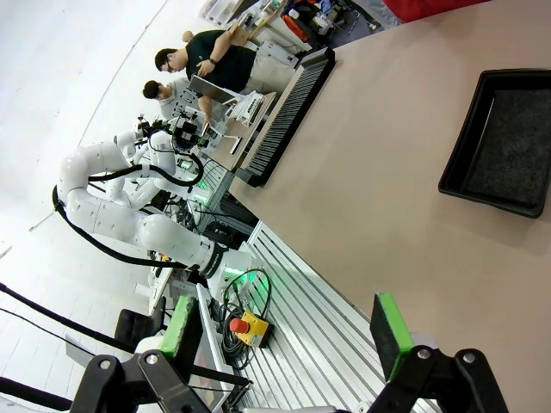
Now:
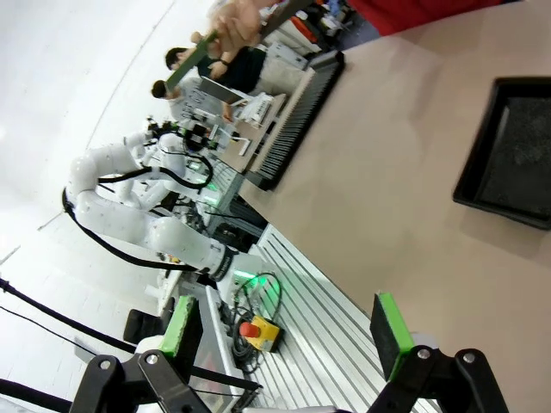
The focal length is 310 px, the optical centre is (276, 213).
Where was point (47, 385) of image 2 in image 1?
[40, 386]
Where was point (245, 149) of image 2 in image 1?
[235, 147]
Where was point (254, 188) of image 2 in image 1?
[243, 184]
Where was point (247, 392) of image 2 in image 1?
[237, 388]
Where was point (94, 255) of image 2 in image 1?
[85, 254]
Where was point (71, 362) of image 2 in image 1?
[65, 360]
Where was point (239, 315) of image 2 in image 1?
[229, 311]
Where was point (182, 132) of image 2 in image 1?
[172, 129]
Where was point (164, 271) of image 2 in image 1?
[155, 269]
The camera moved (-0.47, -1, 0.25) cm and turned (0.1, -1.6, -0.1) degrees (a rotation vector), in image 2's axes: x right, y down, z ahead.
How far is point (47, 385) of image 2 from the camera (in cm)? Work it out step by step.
In image 1: (40, 386)
Lens distortion: too large to triangulate
Depth by eye ≈ 183.5 cm
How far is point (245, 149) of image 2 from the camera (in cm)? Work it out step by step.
In image 1: (235, 147)
Lens distortion: small
Without the rotation = (235, 147) rotated by (-0.1, 1.6, 0.1) degrees = (244, 148)
Shift in x = 244 - 245 = -1 px, too small to triangulate
Depth by eye ≈ 206.2 cm
